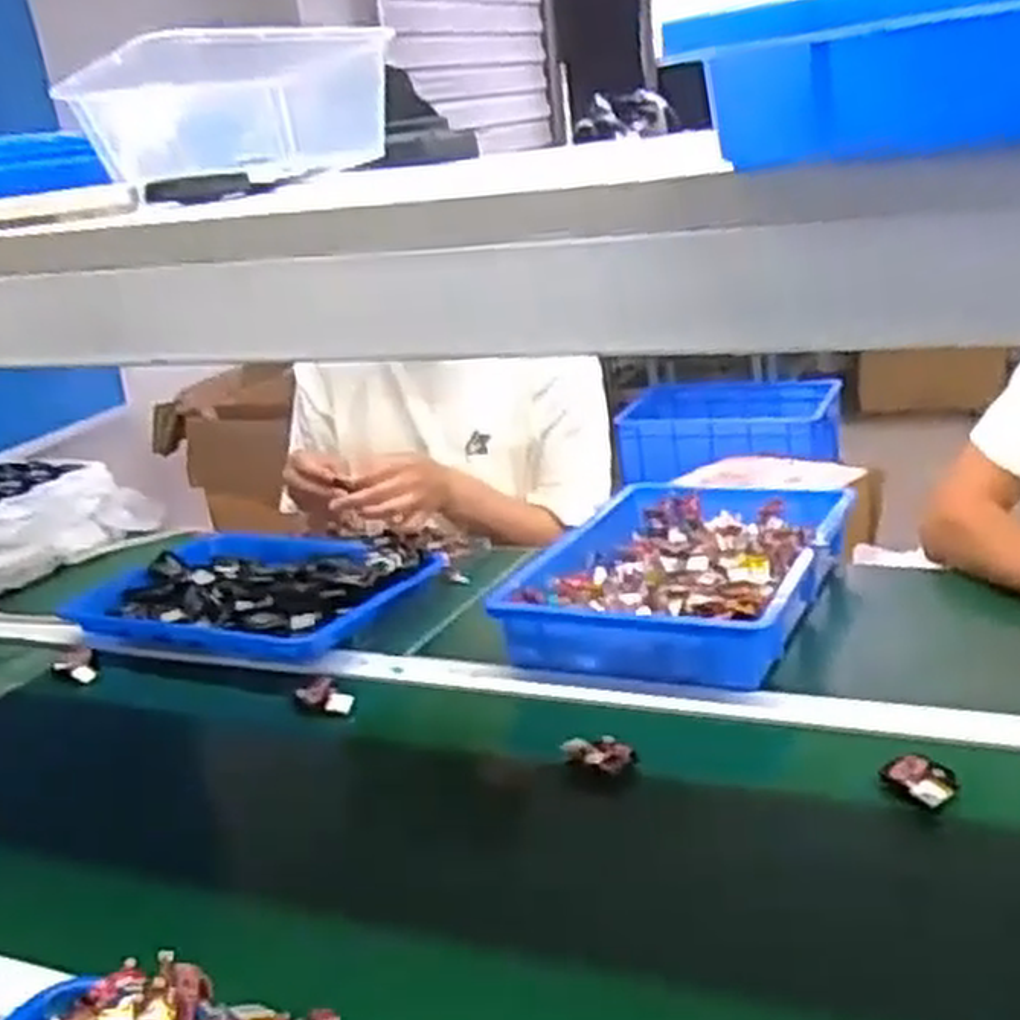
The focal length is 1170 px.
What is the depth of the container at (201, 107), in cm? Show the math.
Opposite edges: (56, 109), (385, 92)
Real size ≈ 17.8 cm
Apparent size = sqrt((385 - 56)^2 + (109 - 92)^2) = 329 px
Distance = focal length * real size / apparent size = 1170 * 17.8 / 329 = 63.3 cm
